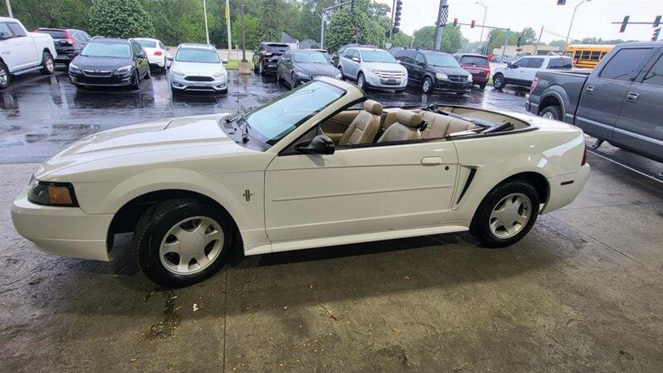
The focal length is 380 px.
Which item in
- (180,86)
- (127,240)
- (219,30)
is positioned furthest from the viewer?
(219,30)

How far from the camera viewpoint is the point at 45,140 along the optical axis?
6482mm

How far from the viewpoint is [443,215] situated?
10.9 feet

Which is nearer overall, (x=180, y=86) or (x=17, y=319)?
(x=17, y=319)

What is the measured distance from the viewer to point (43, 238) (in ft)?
8.36

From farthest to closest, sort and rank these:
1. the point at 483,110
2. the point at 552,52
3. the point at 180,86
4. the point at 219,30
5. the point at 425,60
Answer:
1. the point at 219,30
2. the point at 552,52
3. the point at 425,60
4. the point at 180,86
5. the point at 483,110

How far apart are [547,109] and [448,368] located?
274 inches

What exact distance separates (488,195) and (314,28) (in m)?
81.7

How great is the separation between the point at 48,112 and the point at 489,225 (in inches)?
375

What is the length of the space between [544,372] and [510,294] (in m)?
0.78

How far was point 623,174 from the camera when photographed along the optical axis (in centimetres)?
637

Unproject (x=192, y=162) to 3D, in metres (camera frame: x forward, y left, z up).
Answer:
(2.60, 0.95, 0.16)

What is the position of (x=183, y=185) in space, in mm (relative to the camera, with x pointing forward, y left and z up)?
(2579, 1005, 6)

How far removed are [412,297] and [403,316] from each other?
25cm

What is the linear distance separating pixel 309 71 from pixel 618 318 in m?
11.6

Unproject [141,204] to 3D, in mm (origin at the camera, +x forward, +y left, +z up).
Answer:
(2859, 1431, -138)

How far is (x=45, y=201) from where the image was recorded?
252cm

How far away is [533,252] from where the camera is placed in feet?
12.3

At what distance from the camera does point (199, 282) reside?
2.92m

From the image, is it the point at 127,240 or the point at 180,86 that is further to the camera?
the point at 180,86

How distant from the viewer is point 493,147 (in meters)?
3.31

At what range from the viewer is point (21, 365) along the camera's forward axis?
2.17m
